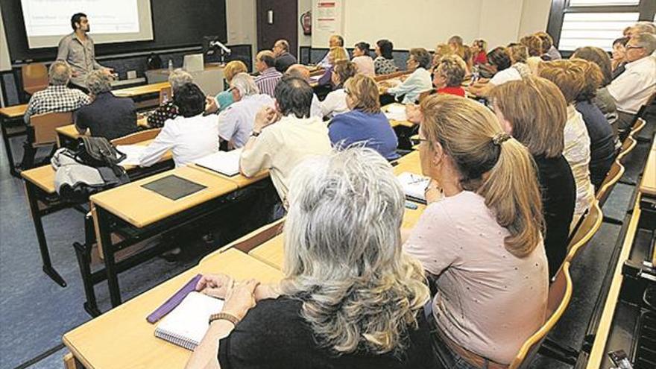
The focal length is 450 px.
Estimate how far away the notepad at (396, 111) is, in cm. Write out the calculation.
Edge pixels: (382, 111), (405, 111)
Physical span ≈ 22.6 cm
Span in the image = 405 − 382 = 23 px
Depth = focal length × physical span / span in the image = 450 × 22.6 / 23 = 442.2 cm
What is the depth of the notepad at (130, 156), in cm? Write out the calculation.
Edge pixels: (115, 147), (146, 147)
Physical span ≈ 20.8 cm
Span in the image = 146 − 115 = 31 px
Depth = focal length × physical span / span in the image = 450 × 20.8 / 31 = 301.9 cm
